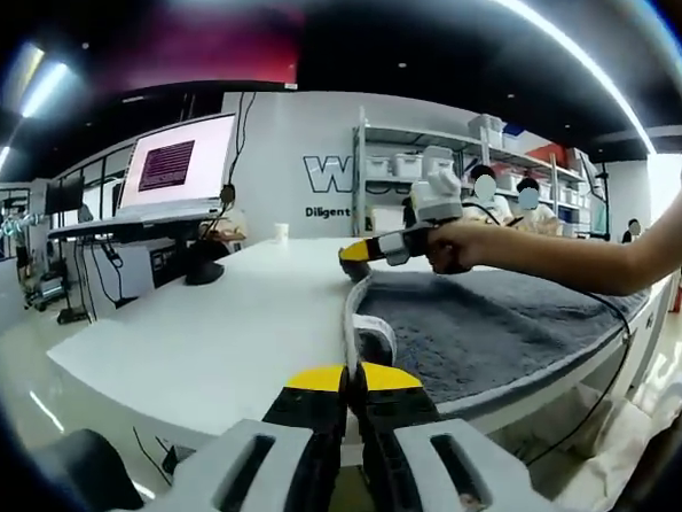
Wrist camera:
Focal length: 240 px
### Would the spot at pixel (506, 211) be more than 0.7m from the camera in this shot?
yes

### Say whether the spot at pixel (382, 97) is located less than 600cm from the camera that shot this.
yes

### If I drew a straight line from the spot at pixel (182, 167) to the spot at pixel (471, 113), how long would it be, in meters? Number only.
3.933

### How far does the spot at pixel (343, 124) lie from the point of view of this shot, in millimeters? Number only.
2803

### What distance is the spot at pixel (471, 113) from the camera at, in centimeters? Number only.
285.6

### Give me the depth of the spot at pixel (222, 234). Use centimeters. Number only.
211.3

